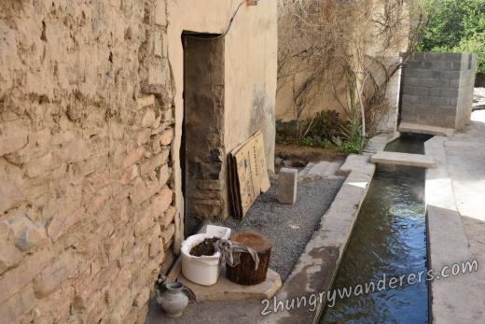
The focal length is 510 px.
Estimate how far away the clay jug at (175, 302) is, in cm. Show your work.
Endpoints: (173, 282), (173, 317)
Real size ~ 25.7 cm
Size in pixels = 317 - 282 = 35 px
Distance from the camera = focal length * real size / size in pixels = 510 * 25.7 / 35 = 374.5 cm
